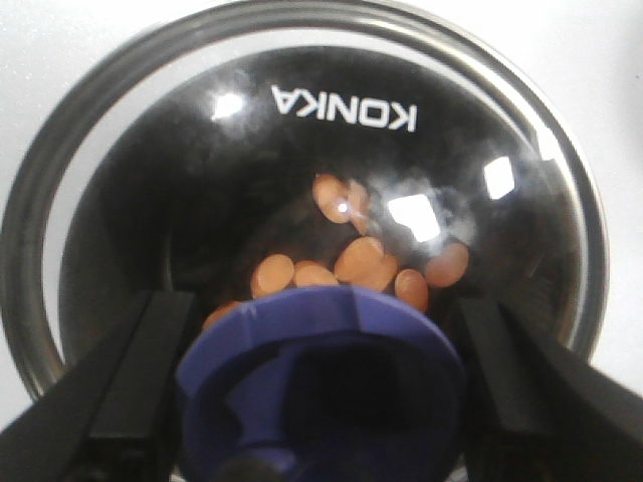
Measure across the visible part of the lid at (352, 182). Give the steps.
Real size ≈ 23.3 cm
Opposite edges: (8, 206), (584, 167)
Apparent size = √((584 - 8)² + (206 - 167)²) = 577 px
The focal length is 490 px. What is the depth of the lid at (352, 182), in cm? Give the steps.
Depth = focal length · real size / apparent size = 490 · 23.3 / 577 = 19.8 cm
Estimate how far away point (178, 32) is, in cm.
20.2
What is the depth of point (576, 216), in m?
0.208
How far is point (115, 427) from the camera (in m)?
0.073
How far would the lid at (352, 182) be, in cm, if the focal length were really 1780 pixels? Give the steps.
Depth = focal length · real size / apparent size = 1780 · 23.3 / 577 = 71.9 cm
